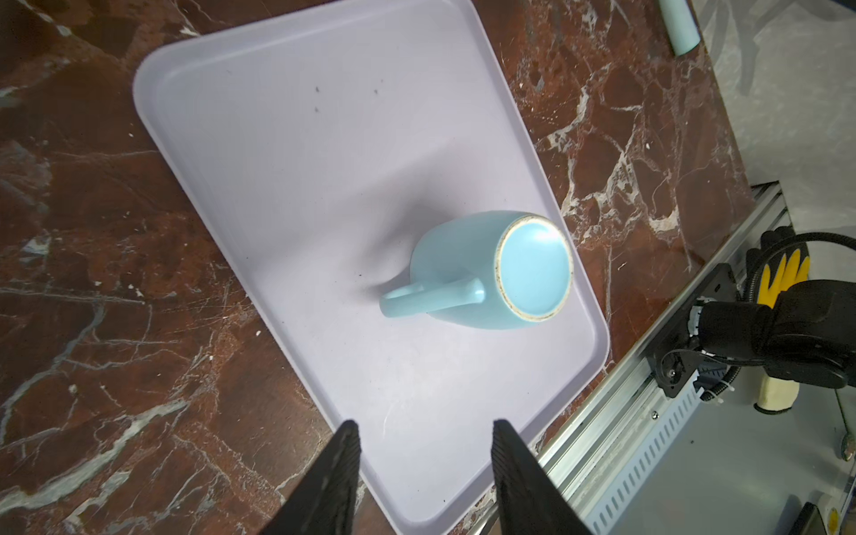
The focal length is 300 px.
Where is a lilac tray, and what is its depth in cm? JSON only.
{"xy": [334, 123], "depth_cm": 23.3}
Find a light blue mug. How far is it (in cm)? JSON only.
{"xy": [491, 264], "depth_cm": 16.3}
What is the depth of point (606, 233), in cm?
34.6
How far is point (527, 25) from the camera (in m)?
0.311
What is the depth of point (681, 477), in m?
0.377
